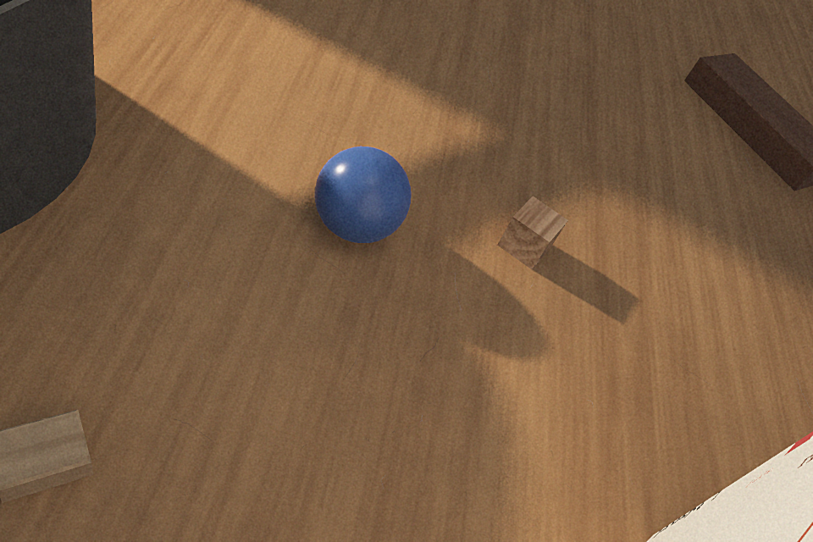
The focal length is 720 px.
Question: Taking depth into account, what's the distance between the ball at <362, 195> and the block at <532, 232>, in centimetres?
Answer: Approx. 8.7cm

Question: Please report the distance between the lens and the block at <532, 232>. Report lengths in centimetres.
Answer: Approx. 33.7cm

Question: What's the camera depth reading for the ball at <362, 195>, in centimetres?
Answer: Approx. 29.8cm

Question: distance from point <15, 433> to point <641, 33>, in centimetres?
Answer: Approx. 48.5cm

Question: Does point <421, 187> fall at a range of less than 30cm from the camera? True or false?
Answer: False

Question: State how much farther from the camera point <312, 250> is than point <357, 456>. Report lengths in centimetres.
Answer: Approx. 5.5cm

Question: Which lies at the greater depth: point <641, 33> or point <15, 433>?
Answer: Point <641, 33>

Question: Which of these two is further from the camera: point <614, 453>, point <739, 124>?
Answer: Point <739, 124>

